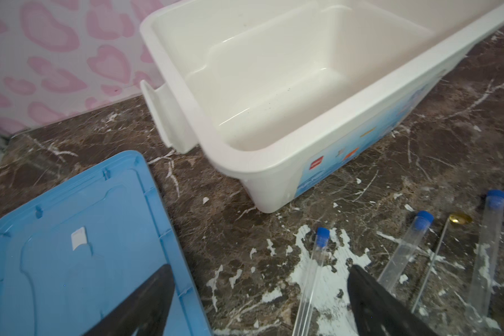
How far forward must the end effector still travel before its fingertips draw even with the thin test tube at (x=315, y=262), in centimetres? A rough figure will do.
9 cm
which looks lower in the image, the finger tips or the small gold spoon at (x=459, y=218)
the finger tips
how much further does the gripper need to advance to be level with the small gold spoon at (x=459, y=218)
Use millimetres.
118 mm
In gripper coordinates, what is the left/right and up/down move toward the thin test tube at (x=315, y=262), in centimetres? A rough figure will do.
right: 7 cm, then down: 11 cm
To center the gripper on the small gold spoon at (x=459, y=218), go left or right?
right
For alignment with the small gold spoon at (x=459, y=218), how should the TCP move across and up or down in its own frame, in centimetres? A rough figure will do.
right: 25 cm, then down: 7 cm
